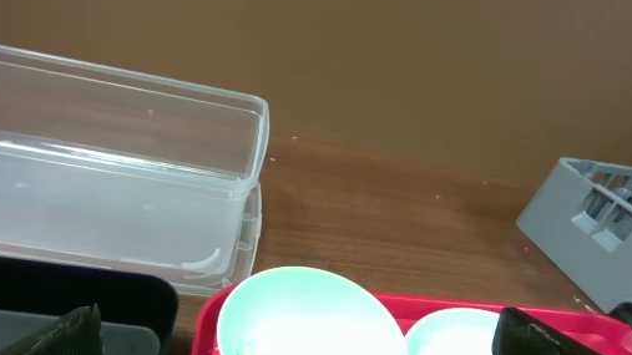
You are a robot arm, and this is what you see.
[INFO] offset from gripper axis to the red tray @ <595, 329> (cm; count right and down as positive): 27.7, 21.5
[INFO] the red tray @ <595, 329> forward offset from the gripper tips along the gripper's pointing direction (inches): 8.2
